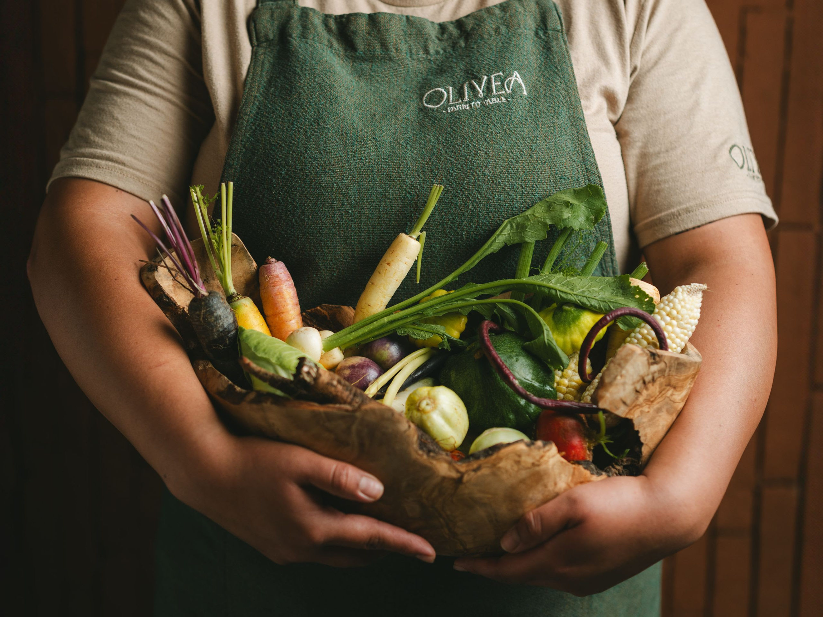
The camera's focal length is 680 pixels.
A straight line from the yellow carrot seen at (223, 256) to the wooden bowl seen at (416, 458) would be 24 centimeters long.
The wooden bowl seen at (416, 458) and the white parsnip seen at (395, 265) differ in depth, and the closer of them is the wooden bowl.
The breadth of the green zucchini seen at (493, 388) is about 8 centimeters.
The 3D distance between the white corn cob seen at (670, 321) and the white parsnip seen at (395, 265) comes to 21 centimeters.
